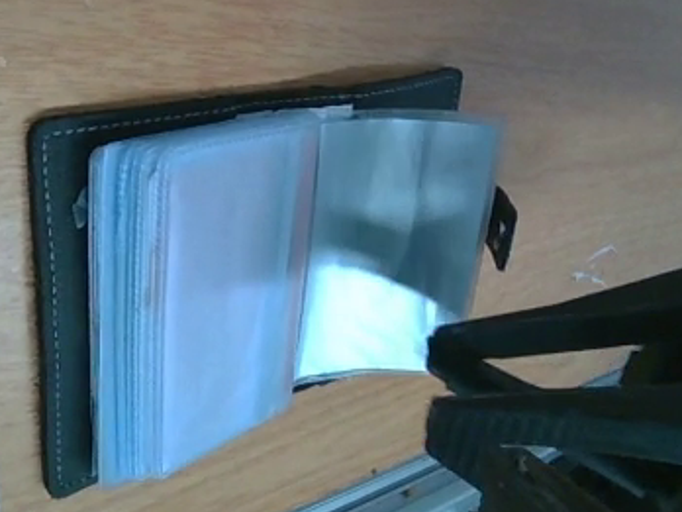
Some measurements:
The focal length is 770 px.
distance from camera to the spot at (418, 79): 25.0 centimeters
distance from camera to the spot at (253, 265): 20.8 centimeters
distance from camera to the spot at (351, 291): 24.9 centimeters
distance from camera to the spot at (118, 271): 17.6 centimeters
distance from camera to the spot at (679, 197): 47.4 centimeters
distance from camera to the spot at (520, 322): 21.8 centimeters
